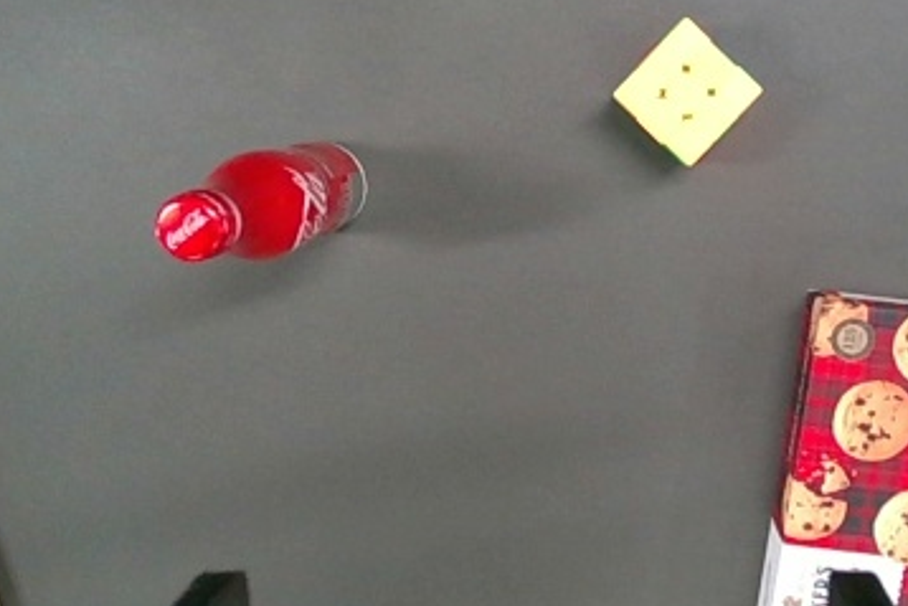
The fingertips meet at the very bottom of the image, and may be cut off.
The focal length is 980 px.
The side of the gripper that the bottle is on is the left.
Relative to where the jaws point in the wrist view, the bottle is 4.0 centimetres up.
